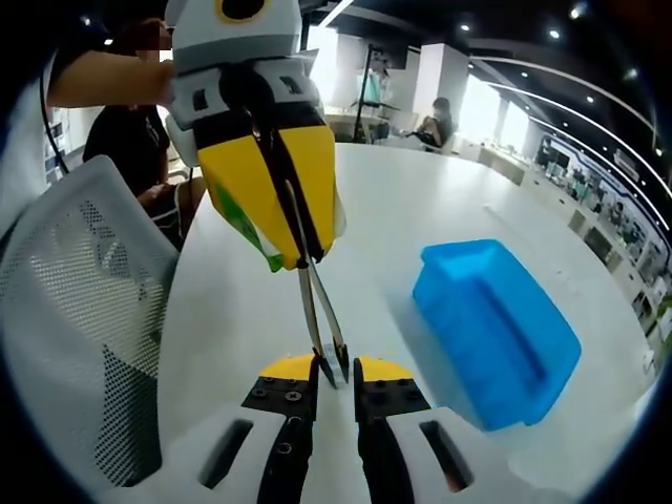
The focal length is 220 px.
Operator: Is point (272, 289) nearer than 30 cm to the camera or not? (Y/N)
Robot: Y
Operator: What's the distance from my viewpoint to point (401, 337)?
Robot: I'd estimate 16.9 cm.
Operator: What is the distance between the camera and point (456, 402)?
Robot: Estimated at 12.3 cm.
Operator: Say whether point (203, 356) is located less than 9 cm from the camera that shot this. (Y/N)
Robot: N
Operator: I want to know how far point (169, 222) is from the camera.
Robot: 56.1 cm from the camera.
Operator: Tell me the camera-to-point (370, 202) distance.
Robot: It's about 34.9 cm away.
